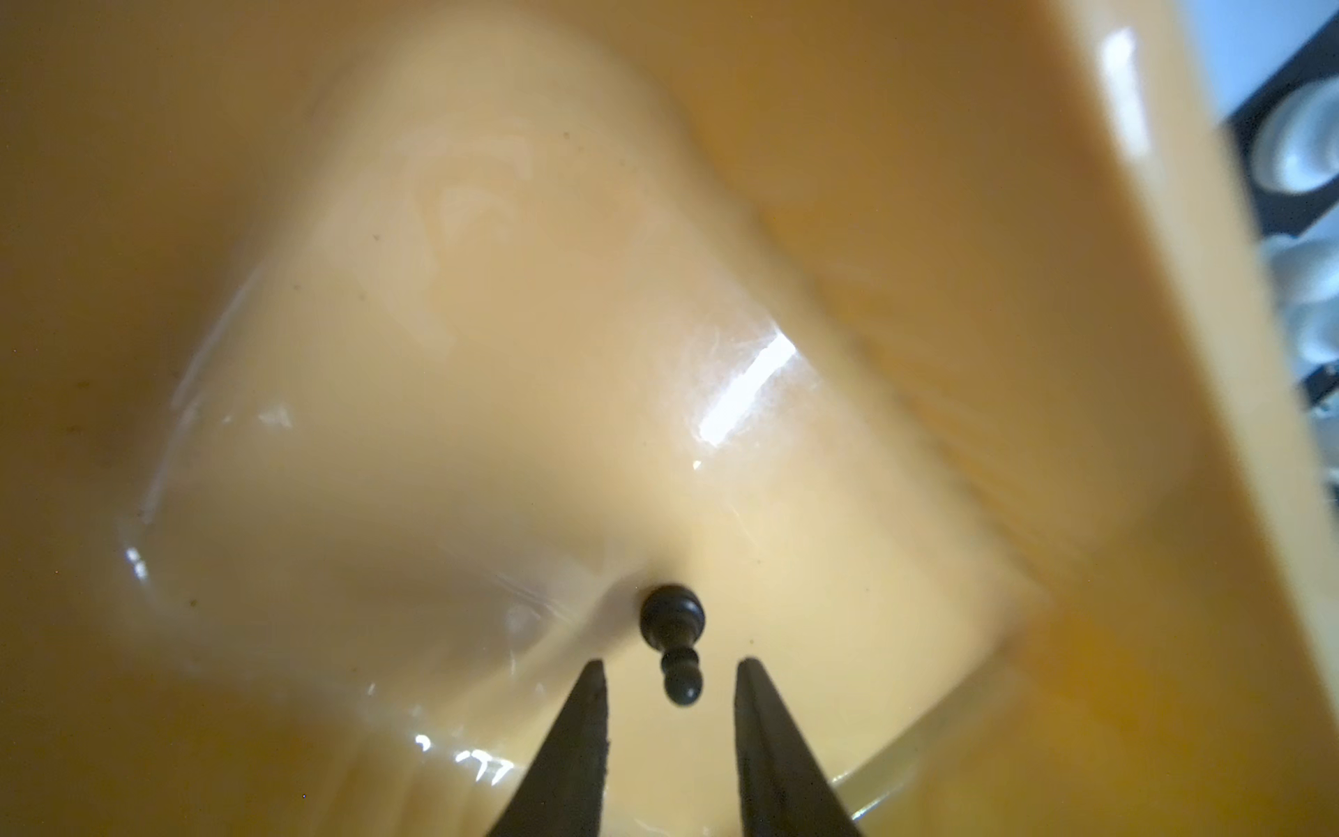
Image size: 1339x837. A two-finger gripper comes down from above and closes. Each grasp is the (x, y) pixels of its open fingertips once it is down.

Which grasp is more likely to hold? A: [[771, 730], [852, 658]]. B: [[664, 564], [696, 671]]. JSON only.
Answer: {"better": "B", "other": "misses"}

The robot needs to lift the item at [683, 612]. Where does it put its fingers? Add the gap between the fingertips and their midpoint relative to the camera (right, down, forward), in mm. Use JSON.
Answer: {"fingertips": [[631, 665], [713, 575]], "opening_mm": 30, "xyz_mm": [0, 44, 110]}

